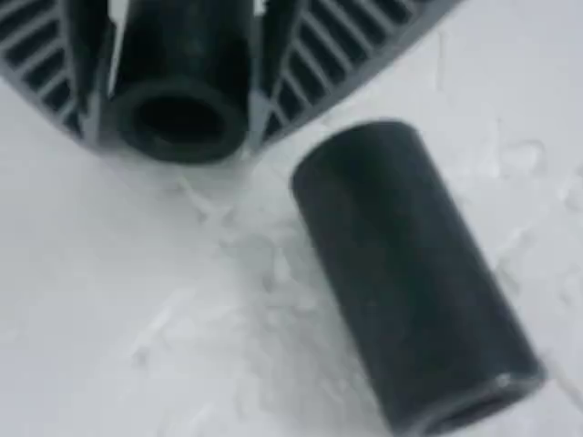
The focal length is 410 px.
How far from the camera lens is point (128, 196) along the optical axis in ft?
0.40

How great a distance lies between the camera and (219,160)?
0.395 feet

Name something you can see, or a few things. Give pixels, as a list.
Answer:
- black sleeve (182, 109)
